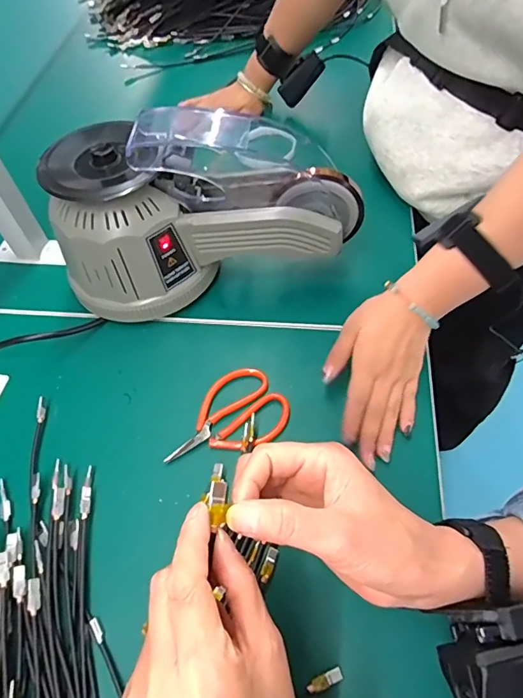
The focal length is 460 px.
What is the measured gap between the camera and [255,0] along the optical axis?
0.815 metres

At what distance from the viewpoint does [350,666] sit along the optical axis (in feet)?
1.017

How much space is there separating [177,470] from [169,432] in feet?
0.121

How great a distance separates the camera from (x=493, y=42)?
1.237 ft

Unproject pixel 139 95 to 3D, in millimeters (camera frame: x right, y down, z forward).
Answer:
(-213, -442, 796)

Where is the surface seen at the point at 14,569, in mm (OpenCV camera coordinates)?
(-186, 166, 344)

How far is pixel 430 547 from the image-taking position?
233 mm

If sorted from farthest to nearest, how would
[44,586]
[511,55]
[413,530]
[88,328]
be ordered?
[88,328] → [511,55] → [44,586] → [413,530]

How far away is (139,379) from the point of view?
0.446m

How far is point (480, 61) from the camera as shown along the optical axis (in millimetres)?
403

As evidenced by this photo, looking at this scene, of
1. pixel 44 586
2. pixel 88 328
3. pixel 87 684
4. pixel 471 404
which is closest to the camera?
pixel 87 684

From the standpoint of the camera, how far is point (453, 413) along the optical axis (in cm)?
89.6

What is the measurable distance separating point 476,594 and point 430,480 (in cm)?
13.4

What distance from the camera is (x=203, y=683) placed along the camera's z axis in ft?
0.557

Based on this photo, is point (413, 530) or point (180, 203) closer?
point (413, 530)

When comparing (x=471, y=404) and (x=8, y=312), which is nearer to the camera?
(x=8, y=312)

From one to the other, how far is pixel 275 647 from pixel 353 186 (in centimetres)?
36.4

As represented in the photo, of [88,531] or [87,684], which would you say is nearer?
[87,684]

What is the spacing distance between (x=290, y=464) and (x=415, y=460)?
0.602 ft

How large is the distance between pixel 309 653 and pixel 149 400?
24.4 centimetres

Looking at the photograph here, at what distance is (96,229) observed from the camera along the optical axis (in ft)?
1.316

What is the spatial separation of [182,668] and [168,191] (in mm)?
357

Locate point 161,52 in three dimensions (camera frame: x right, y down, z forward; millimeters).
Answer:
(-185, -548, 843)
